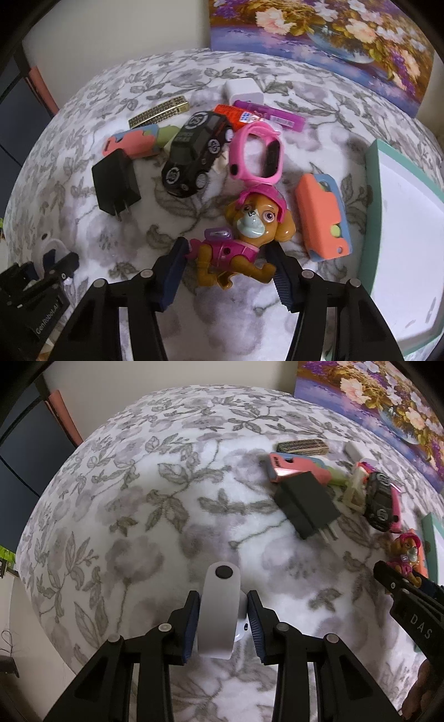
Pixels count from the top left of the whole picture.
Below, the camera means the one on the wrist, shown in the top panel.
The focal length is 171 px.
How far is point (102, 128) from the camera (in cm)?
19.3
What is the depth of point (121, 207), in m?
0.14
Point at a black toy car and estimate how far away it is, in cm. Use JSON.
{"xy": [194, 153], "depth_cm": 10.8}
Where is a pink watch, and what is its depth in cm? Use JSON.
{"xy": [258, 153], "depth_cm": 16.1}
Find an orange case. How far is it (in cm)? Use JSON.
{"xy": [321, 216], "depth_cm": 11.0}
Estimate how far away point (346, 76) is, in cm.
24.7
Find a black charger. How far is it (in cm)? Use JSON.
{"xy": [117, 178], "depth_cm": 12.9}
